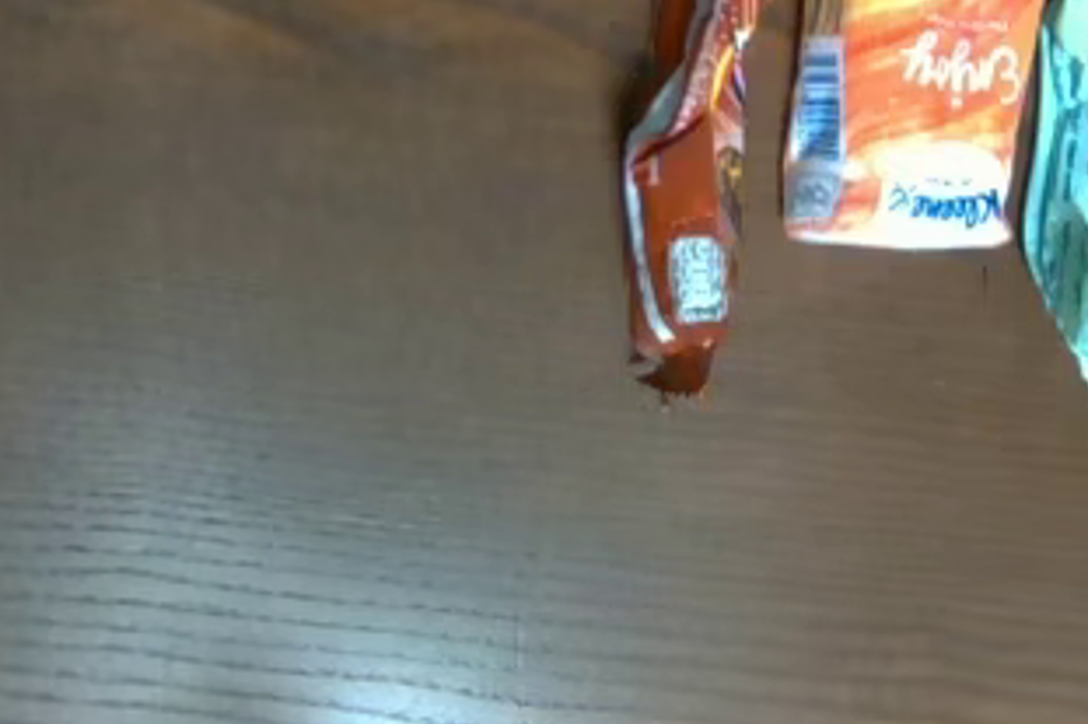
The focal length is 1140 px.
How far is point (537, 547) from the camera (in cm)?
30.9
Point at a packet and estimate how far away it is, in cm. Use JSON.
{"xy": [921, 15], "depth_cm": 25.8}
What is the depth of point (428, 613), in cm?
30.9
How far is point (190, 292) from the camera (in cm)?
28.1
